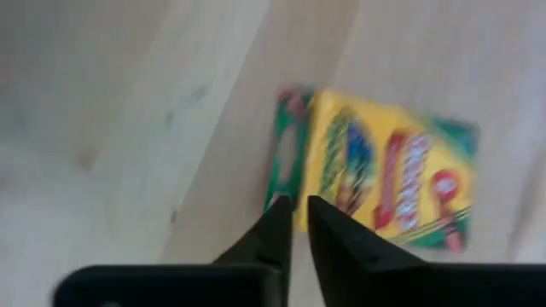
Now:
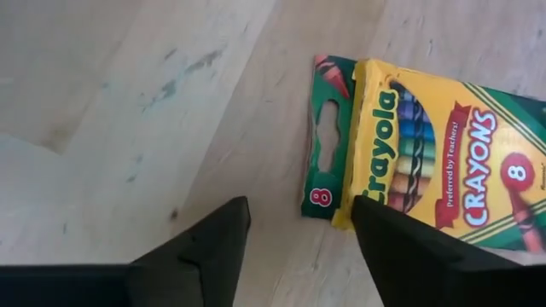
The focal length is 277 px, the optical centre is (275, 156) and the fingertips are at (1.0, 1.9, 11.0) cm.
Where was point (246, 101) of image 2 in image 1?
[231, 119]
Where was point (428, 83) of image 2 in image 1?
[373, 108]
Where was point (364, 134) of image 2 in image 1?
[316, 153]
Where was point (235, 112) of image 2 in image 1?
[221, 131]
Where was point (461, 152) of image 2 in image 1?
[398, 167]
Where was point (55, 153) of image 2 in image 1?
[86, 170]
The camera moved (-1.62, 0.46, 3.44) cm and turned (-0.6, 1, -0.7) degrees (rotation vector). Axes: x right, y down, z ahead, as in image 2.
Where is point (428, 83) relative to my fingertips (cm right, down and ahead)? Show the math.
Match in image 1: (373, 108)
Lens distortion: small
With the camera's turn undone = (373, 108) rotated by (0.6, -1, 0.7) degrees = (368, 106)
Disparity in x = 368 - 428 = -60 px
Pixels from centre = 368 - 275 = 93 px
Depth = (focal length * move right - pixels from centre * move ahead) / disparity = (277 * (-1.62) - 93 * 3.44) / (-60) = (-448.74 - 319.92) / (-60) = -768.66 / (-60) = 12.8 cm
Right of the camera = (x - centre x) * depth / focal length = (428 - 275) * 12.8 / 277 = 7.1 cm
Down from the camera = (y - centre y) * depth / focal length = (83 - 156) * 12.8 / 277 = -3.4 cm
From the fingertips = (right, down, depth) - fingertips = (7.1, -3.4, 12.8) - (1.0, 1.9, 11.0) = (6.1, -5.3, 1.8) cm
Between the fingers? no
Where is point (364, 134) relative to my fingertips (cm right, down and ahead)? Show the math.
Match in image 1: (316, 153)
Lens distortion: small
With the camera's turn undone = (316, 153) rotated by (0.6, -1, 0.7) degrees = (311, 151)
Disparity in x = 311 - 364 = -53 px
Pixels from centre = 311 - 275 = 36 px
Depth = (focal length * move right - pixels from centre * move ahead) / disparity = (277 * (-1.62) - 36 * 3.44) / (-53) = (-448.74 - 123.84) / (-53) = -572.58 / (-53) = 10.8 cm
Right of the camera = (x - centre x) * depth / focal length = (364 - 275) * 10.8 / 277 = 3.5 cm
Down from the camera = (y - centre y) * depth / focal length = (134 - 156) * 10.8 / 277 = -0.9 cm
From the fingertips = (right, down, depth) - fingertips = (3.5, -0.9, 10.8) - (1.0, 1.9, 11.0) = (2.5, -2.8, -0.2) cm
Between the fingers? no
